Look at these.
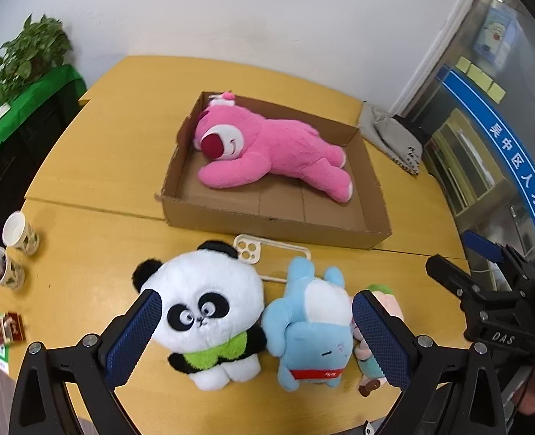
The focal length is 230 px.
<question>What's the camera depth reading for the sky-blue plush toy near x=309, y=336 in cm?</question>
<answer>28 cm from the camera.</answer>
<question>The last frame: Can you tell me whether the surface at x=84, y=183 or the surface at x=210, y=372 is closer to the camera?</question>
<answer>The surface at x=210, y=372, by the look of it.</answer>
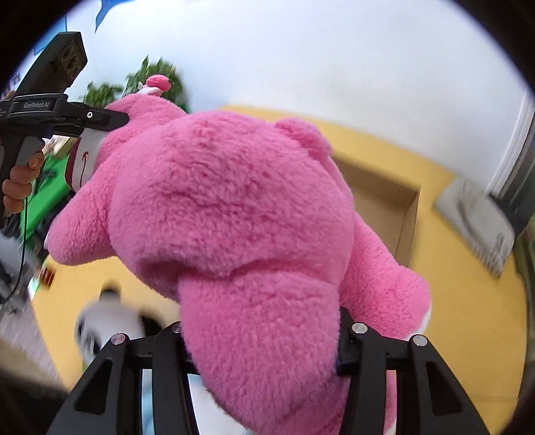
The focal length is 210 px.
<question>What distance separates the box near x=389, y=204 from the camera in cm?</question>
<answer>I'd estimate 46 cm.</answer>
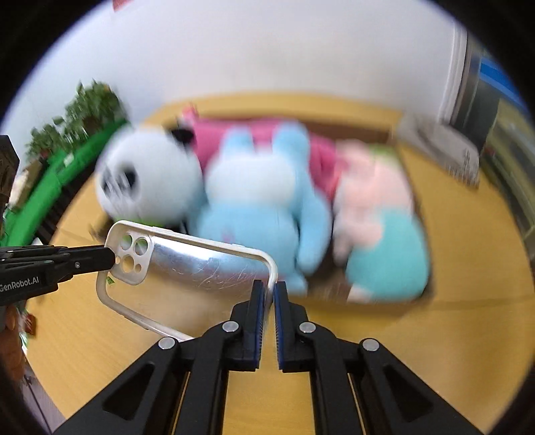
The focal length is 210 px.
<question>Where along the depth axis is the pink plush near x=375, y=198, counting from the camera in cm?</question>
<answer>Estimated at 19 cm.</answer>
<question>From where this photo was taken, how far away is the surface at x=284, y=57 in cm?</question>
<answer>Its depth is about 59 cm.</answer>
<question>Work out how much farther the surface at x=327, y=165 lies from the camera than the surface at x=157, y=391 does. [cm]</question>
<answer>Depth difference is 27 cm.</answer>
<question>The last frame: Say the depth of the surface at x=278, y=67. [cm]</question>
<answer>Somewhere near 63 cm.</answer>
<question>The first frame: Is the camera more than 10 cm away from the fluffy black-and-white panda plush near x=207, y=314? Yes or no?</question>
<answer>Yes.</answer>
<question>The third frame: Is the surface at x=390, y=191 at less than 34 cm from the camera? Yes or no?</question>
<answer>Yes.</answer>
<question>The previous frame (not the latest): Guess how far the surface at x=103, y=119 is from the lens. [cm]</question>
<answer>I'd say 12 cm.</answer>
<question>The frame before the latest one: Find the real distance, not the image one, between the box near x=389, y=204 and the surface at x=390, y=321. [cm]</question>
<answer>Close to 44 cm.</answer>
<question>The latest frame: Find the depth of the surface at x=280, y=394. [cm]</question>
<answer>The depth is 19 cm.</answer>
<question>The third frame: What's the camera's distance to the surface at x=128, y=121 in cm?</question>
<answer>I'd estimate 91 cm.</answer>
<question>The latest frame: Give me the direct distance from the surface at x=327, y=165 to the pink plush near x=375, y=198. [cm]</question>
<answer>14 cm</answer>
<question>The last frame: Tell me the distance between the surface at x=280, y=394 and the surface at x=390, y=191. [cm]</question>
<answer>26 cm</answer>
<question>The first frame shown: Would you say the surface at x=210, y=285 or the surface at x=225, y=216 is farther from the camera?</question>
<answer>The surface at x=225, y=216 is further.</answer>
